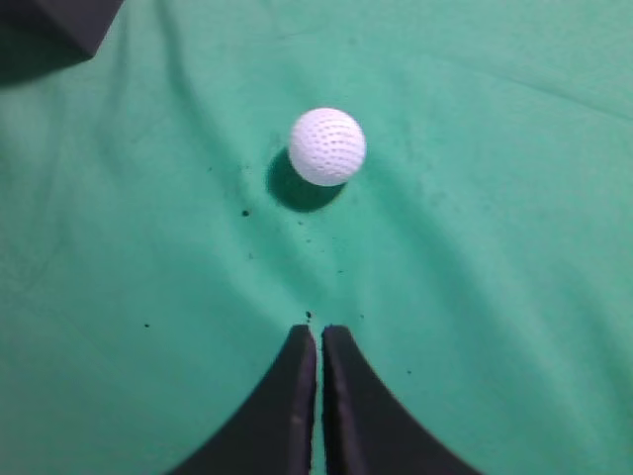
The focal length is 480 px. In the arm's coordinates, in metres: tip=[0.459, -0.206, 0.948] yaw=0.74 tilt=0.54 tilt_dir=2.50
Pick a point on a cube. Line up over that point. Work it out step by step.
Cube: pixel (55, 24)
Spot straight below the gripper: (337, 295)
Error right in the image ≈ -0.147 m
Error up in the image ≈ 0.145 m
Image right, in the arm's axes = (cos(yaw), sin(yaw)) = (cos(0.74), sin(0.74)) = (0.738, 0.674)
Image up, in the arm's axes = (-sin(yaw), cos(yaw)) = (-0.674, 0.738)
Move = error right · image right + error up · image up = -0.147 · (0.738, 0.674) + 0.145 · (-0.674, 0.738) = (-0.206, 0.008) m
New position = tip + move = (0.459, -0.206) + (-0.206, 0.008) = (0.253, -0.198) m
Distance to move = √((-0.206)² + 0.008²) = 0.206 m
Lined up already (within 0.02 m)? 0.206 ≥ 0.02, so no
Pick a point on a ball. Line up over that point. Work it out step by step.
Ball: pixel (327, 146)
Spot straight below the gripper: (337, 295)
Error right in the image ≈ -0.003 m
Error up in the image ≈ 0.074 m
Image right, in the arm's axes = (cos(yaw), sin(yaw)) = (cos(0.74), sin(0.74)) = (0.738, 0.674)
Image up, in the arm's axes = (-sin(yaw), cos(yaw)) = (-0.674, 0.738)
Move = error right · image right + error up · image up = -0.003 · (0.738, 0.674) + 0.074 · (-0.674, 0.738) = (-0.052, 0.053) m
New position = tip + move = (0.459, -0.206) + (-0.052, 0.053) = (0.407, -0.153) m
Distance to move = √((-0.052)² + 0.053²) = 0.074 m
Lined up already (within 0.02 m)? 0.074 ≥ 0.02, so no
